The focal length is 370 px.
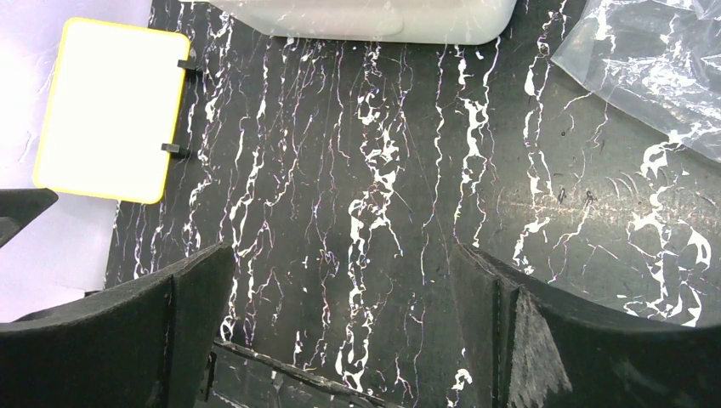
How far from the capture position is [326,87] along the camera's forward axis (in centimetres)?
49.1

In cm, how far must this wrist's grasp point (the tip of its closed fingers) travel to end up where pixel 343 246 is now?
29.6

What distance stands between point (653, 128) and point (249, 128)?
488mm

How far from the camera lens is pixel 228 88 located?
23.58 inches

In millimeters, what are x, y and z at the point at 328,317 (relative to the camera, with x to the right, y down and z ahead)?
(-39, 131, 441)

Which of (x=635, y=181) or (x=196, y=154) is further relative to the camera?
(x=196, y=154)

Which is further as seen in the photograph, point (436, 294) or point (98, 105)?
point (98, 105)

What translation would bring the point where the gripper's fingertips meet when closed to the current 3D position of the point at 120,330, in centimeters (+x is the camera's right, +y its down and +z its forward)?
(-4.2, 0.8, -7.3)

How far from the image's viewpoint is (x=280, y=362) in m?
0.471

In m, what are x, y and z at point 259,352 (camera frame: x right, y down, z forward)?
(-0.135, 0.193, 0.491)

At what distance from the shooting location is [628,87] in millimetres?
314

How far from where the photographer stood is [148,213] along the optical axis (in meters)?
0.674

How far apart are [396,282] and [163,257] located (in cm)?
44.1

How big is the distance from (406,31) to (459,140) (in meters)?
0.128

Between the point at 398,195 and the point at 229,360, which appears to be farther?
the point at 229,360

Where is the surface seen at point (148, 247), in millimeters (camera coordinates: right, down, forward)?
(-383, 72, 659)

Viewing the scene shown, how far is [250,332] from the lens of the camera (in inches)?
19.85

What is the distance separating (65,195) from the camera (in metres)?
0.691

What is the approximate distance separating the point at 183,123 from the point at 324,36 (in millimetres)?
335

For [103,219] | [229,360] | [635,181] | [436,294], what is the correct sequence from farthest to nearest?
[103,219], [229,360], [436,294], [635,181]

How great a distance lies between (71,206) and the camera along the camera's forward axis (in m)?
0.702

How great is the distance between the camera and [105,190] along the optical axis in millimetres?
605

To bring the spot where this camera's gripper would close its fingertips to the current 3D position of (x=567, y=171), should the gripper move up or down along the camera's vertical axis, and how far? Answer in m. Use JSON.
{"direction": "up", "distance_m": 0.050}

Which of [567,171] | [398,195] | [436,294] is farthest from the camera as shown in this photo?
[398,195]

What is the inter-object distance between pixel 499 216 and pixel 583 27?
0.191 metres

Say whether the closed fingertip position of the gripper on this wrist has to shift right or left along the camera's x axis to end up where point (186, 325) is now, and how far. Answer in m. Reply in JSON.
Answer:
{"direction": "left", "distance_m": 0.042}

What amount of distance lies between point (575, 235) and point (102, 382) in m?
0.345
